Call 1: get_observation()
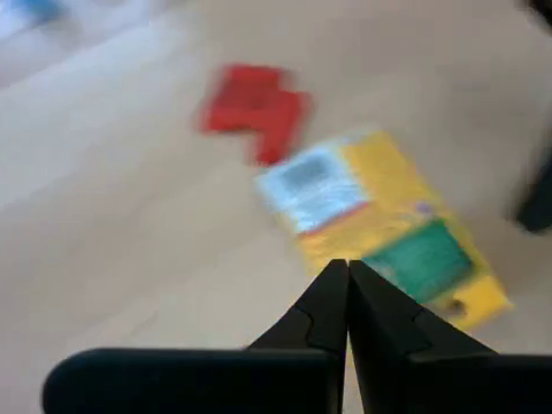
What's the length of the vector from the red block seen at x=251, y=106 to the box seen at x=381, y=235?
They're about 0.110 meters apart.
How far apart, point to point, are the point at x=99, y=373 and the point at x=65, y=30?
Estimated: 0.320 meters.
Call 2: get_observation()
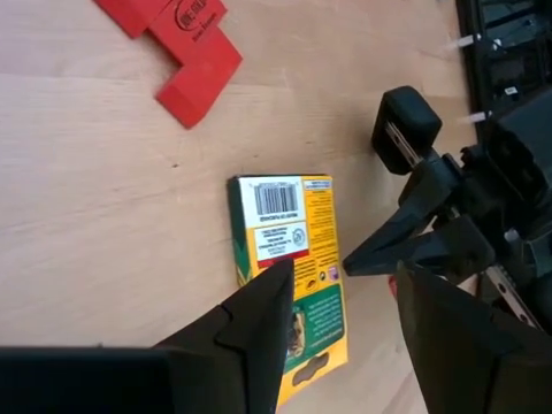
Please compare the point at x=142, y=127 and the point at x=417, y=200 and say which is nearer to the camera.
Closer: the point at x=142, y=127
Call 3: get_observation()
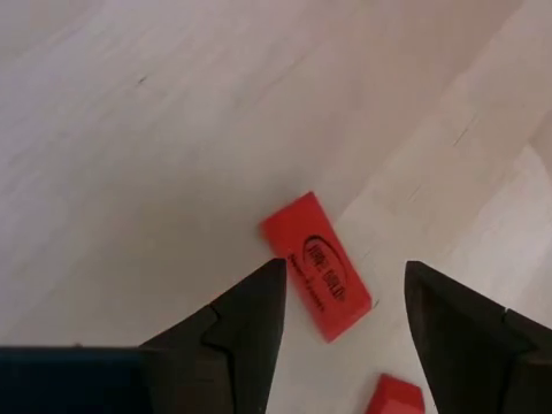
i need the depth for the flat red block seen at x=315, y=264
Close to 0.118 meters.
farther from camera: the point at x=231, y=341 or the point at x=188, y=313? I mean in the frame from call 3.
Looks like the point at x=188, y=313.
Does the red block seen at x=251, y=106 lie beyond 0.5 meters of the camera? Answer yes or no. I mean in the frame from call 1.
no
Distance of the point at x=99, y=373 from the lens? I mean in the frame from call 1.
0.037 meters from the camera.
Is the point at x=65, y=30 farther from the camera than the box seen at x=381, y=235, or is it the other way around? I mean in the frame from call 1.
I think the point at x=65, y=30.
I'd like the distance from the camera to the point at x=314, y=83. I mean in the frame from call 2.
I'd say 0.241 meters.
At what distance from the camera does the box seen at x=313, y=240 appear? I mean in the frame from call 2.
I'd say 0.205 meters.
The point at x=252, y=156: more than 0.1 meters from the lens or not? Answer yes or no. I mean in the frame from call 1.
yes
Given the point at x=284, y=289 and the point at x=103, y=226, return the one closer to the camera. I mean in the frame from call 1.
The point at x=284, y=289 is in front.
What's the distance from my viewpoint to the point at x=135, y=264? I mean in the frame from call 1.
The depth is 0.201 meters.
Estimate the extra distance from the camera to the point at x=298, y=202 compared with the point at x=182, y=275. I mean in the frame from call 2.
0.038 meters behind.
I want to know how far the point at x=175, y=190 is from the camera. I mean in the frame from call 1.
0.216 meters.
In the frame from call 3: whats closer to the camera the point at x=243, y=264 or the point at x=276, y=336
The closer one is the point at x=276, y=336.
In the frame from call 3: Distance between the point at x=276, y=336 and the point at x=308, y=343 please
Somewhere around 0.038 meters.
